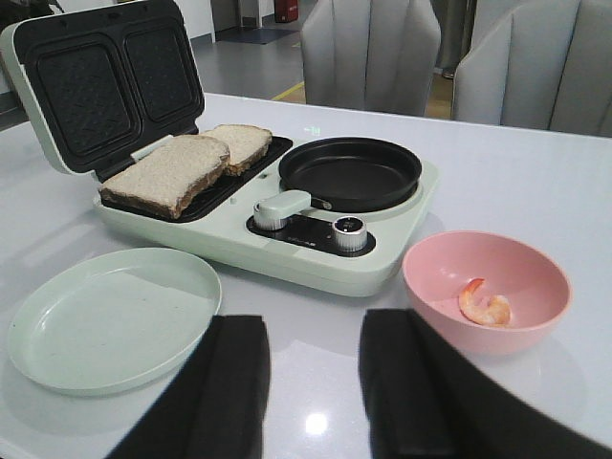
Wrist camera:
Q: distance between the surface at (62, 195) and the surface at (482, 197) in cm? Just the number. 58.0
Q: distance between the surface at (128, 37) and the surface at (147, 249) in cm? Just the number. 27.2
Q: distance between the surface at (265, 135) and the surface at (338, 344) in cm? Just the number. 34.1
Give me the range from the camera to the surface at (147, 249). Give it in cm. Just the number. 50.5
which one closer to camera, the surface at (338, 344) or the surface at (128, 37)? surface at (338, 344)
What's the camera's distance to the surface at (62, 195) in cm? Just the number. 67.2
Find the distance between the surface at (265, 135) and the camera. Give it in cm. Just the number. 65.4
